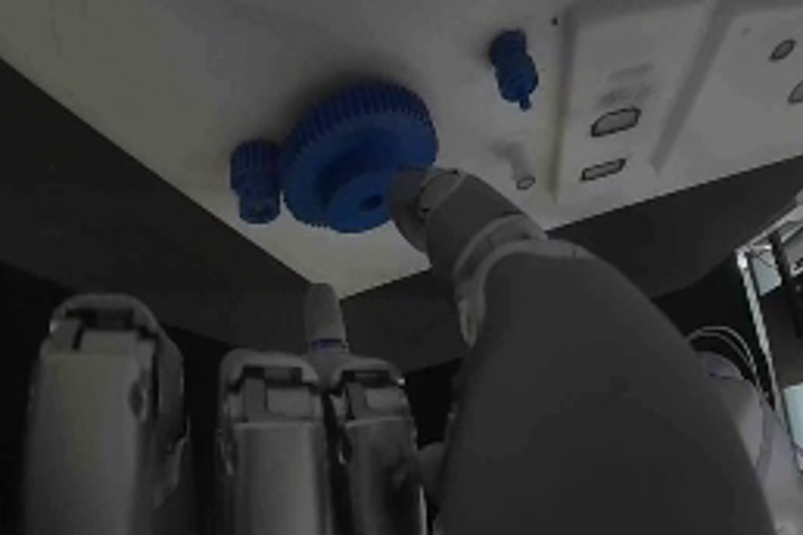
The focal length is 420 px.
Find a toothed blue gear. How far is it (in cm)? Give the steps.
Pixel: (340, 166)
Endpoints: (302, 221), (406, 90)
Span in the image = sqrt((406 - 302)^2 + (221 - 90)^2) = 167 px
Real span: about 5.9 cm
Distance from the camera = focal length * real span / span in the image = 420 * 5.9 / 167 = 14.8 cm
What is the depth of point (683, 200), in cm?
28.7
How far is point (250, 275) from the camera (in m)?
0.24
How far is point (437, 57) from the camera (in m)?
0.13
